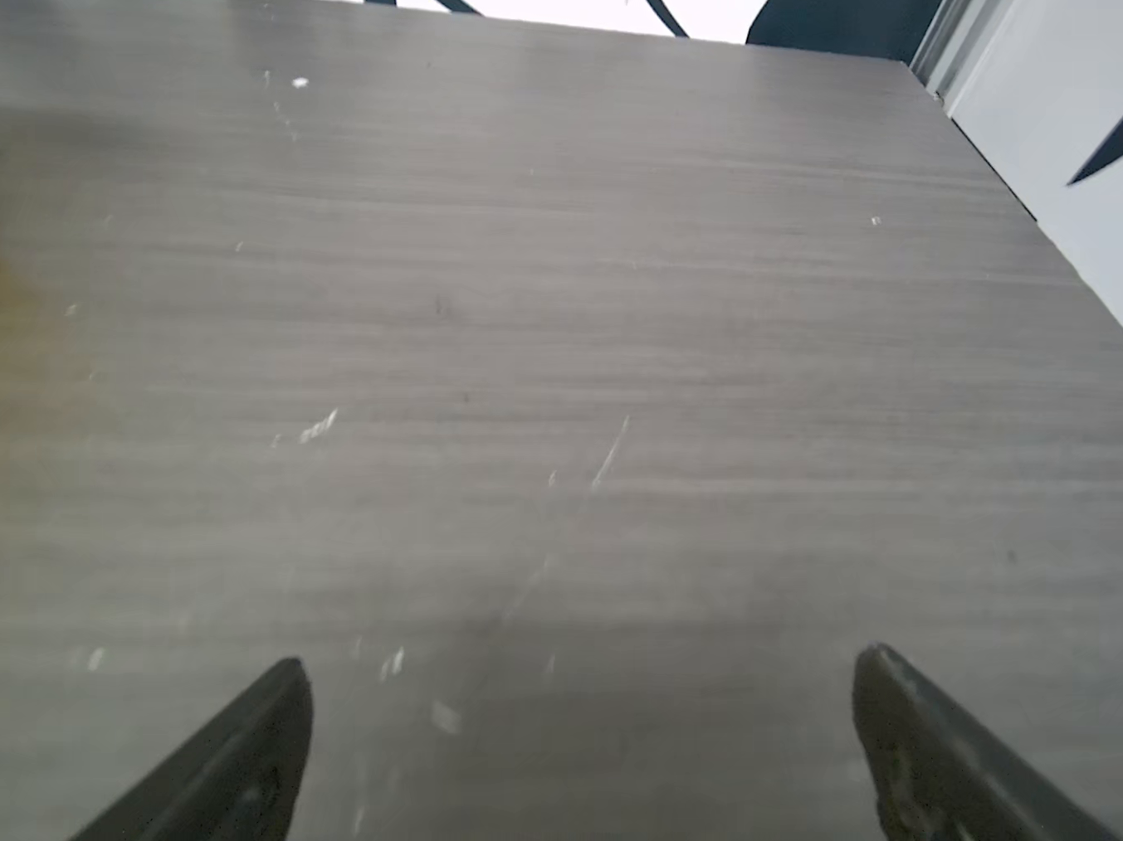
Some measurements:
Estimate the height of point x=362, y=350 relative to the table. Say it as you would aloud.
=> zero centimetres
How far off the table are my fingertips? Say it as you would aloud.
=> five centimetres
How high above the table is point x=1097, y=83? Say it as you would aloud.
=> five centimetres
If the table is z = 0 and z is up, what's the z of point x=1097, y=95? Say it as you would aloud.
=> five centimetres
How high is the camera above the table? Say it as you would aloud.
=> sixteen centimetres
